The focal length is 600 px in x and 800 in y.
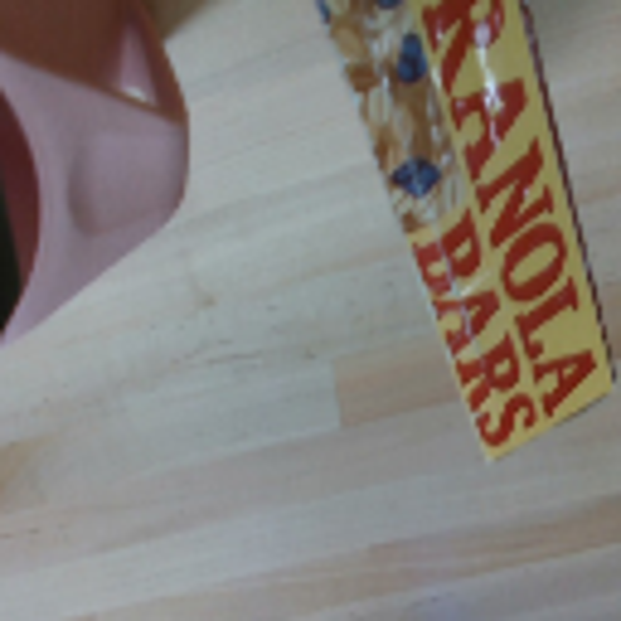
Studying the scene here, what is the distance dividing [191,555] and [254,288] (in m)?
0.15

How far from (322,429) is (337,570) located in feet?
0.29

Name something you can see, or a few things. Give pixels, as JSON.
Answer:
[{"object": "snack bar", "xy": [473, 220]}]

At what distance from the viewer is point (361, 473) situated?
338mm

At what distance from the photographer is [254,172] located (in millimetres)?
258

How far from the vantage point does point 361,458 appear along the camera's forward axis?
13.11 inches

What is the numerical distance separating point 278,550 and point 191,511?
0.06 m

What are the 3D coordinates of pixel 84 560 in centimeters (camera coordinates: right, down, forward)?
(-13.5, 11.2, 36.0)

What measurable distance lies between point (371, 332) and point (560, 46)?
0.12 m

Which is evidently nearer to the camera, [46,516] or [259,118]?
[259,118]

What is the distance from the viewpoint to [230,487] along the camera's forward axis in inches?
13.36

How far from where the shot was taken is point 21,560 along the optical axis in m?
0.36

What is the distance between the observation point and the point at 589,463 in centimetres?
34.3

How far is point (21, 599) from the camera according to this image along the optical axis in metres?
0.37

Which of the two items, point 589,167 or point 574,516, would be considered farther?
point 574,516

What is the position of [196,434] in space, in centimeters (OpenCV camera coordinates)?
(-6.1, 5.0, 32.1)

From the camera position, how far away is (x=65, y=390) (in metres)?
0.31
